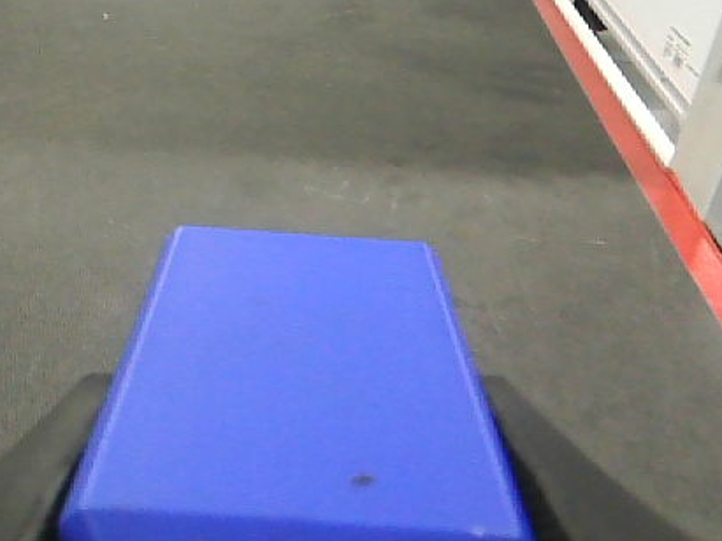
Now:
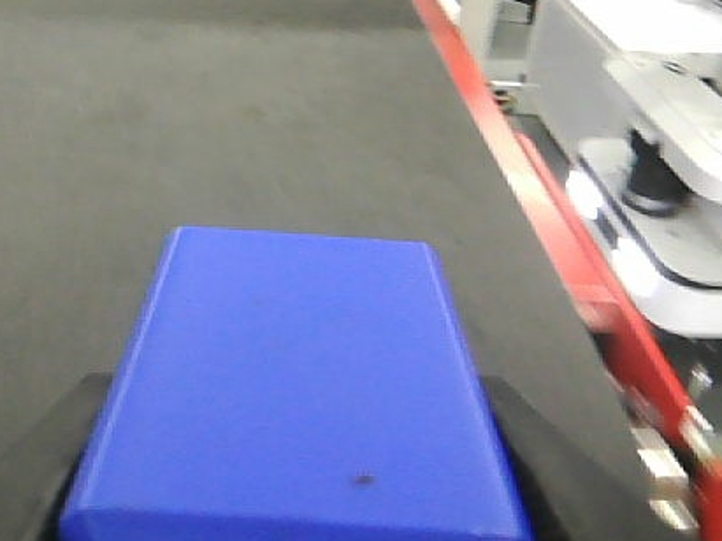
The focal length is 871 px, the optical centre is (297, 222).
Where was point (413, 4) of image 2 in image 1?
[602, 128]
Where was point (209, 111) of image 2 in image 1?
hidden
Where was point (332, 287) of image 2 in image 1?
moved
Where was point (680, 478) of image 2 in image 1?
out of view
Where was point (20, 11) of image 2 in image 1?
[80, 137]
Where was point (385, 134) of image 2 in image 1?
[610, 399]
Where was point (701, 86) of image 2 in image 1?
out of view
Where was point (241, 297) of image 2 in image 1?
moved
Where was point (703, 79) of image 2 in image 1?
out of view
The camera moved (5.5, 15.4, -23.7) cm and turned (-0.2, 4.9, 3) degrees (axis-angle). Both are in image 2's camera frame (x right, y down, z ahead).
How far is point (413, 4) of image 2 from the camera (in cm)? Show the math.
In image 1: (602, 128)
Lens distortion: small
Corrected for the turn = (602, 128) rotated by (0.2, -4.9, -3) degrees = (516, 114)
Shift in y = 114 - 4 = 110 px
Pixels from centre = 114 - 222 = -108 px
Depth = (focal length · move down - pixels from centre · move ahead) / shift = (871 · 15.4 - (-108) · (-23.7)) / 110 = (13413.4 - 2559.6) / 110 = 10853.8 / 110 = 98.7 cm
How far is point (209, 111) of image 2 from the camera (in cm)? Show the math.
In image 1: hidden, so can't triangulate
Depth by eye ≈ 71.0 cm
